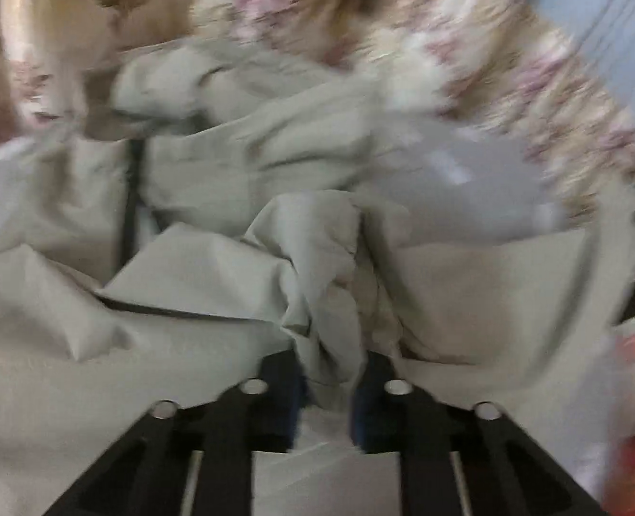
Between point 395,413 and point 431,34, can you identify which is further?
point 431,34

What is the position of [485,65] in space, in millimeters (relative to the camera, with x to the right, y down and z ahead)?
(227, -264, 293)

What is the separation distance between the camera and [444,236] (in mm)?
255

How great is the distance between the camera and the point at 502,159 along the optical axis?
39.9cm

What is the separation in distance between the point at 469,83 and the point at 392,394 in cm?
42.4

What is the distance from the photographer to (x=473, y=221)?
28.3 cm

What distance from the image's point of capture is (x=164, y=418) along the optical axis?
5.7cm

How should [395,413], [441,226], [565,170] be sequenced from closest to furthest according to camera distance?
[395,413], [441,226], [565,170]

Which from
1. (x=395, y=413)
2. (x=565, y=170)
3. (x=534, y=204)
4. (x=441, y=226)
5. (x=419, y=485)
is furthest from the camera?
(x=565, y=170)

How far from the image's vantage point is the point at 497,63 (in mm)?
288

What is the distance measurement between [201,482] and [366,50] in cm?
45.6

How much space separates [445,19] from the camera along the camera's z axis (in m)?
0.263

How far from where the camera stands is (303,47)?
0.846 ft

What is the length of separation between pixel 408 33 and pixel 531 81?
0.804 ft

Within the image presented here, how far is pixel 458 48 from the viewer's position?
288 mm

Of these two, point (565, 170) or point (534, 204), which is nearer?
point (534, 204)

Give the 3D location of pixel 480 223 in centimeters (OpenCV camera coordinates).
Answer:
(17.6, -3.8, 28.5)

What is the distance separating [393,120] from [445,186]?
114 mm

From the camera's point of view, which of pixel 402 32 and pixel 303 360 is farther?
pixel 402 32

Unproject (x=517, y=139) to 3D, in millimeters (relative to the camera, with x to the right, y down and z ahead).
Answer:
(395, -236, 454)

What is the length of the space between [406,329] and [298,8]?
0.296 metres

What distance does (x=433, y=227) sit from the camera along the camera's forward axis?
10.08 inches

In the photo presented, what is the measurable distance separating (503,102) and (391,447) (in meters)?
0.569
